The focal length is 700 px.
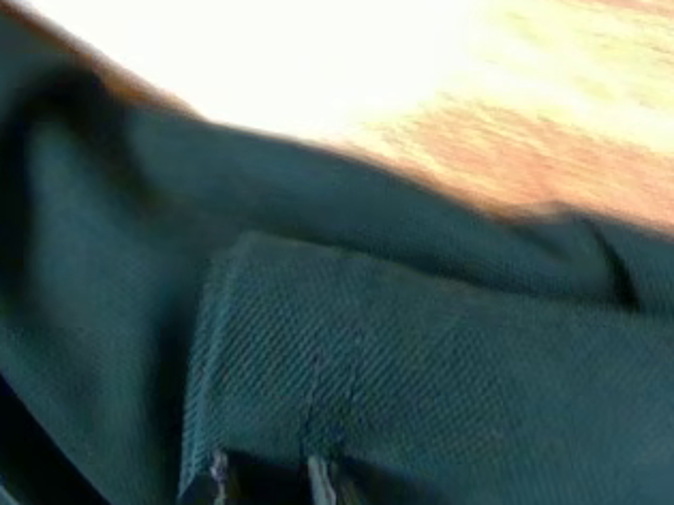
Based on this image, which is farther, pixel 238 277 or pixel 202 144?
pixel 202 144

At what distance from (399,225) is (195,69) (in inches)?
1.95

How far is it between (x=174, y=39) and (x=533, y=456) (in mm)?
95

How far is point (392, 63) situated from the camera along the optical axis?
0.121m

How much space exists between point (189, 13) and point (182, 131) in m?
0.024

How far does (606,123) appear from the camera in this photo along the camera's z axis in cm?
11.4

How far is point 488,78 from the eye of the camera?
11.7 centimetres

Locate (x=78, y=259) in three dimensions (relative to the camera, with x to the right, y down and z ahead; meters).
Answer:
(-0.043, 0.001, 0.112)

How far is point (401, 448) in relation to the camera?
0.100m

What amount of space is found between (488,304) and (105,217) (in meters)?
0.063

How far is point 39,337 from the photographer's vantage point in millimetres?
111

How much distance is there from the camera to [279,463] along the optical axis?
98mm

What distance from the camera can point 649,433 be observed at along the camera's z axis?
102 mm

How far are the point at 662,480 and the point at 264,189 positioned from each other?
2.95 inches

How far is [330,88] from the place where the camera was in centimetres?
12.4

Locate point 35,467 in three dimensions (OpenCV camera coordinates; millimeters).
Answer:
(-49, 35, 111)

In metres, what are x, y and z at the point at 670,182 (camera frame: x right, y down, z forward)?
(0.053, -0.011, 0.113)

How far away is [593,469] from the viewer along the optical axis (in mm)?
103
